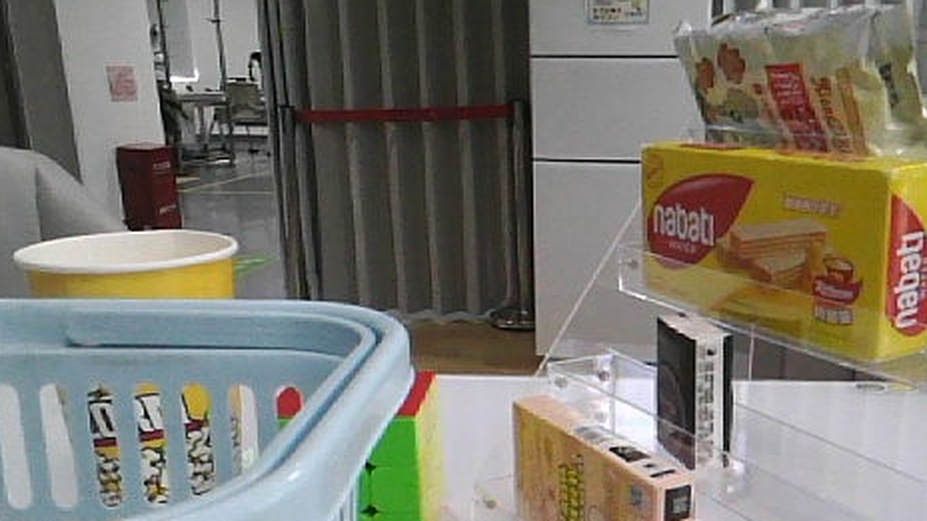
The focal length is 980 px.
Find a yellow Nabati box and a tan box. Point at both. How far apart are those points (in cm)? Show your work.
Yellow Nabati box: at (806, 248), depth ~ 48.7 cm
Tan box: at (610, 502), depth ~ 51.3 cm
Difference across the image ~ 16.0 cm
Depth difference = 51.3 - 48.7 = 2.6 cm
Distance = sqrt(difference across the image**2 + depth difference**2) = sqrt(16.0**2 + 2.6**2) = 16.2 cm
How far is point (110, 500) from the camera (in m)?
0.415
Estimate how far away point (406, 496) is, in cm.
57.7
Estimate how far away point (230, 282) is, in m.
0.585
